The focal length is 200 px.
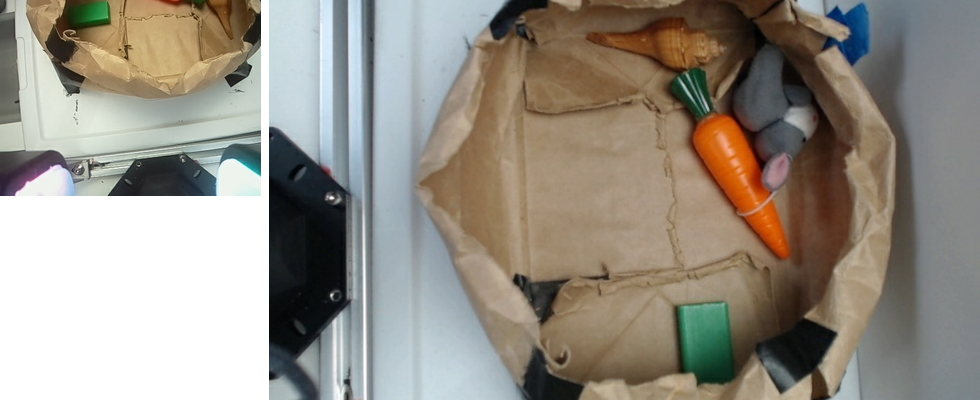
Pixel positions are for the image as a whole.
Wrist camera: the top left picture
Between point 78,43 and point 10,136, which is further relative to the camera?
point 10,136

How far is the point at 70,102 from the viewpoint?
0.959ft

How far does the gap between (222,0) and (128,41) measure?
140 mm

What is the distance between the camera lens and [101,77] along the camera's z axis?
0.180 meters

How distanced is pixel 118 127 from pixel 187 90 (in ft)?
0.480

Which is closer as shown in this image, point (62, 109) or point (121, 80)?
point (121, 80)

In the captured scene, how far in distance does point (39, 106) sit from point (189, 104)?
0.722ft

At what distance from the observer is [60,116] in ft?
0.961

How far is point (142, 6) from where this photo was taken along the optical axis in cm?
28.7

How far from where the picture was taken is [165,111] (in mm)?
279

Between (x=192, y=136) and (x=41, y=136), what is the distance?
8.55 inches

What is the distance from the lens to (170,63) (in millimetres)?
277

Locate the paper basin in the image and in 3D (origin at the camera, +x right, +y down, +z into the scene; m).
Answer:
(154, 81), at (0.019, -0.013, 0.163)

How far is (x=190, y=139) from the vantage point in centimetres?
27.4

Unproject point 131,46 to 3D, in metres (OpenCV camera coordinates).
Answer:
(0.001, -0.073, 0.284)

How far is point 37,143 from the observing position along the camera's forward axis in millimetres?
293

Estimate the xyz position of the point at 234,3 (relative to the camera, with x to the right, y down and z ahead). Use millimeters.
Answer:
(148, -135, 267)
